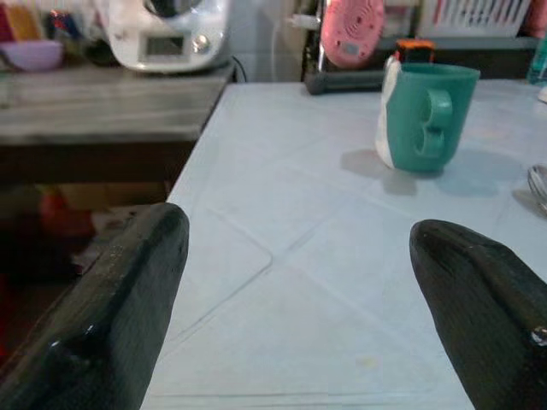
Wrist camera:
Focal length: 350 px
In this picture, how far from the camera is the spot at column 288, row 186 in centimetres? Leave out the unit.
32.4

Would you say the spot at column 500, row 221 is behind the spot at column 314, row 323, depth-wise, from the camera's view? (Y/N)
Y

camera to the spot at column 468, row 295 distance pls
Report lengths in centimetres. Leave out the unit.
7.4

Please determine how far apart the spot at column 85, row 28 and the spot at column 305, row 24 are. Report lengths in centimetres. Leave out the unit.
63.8

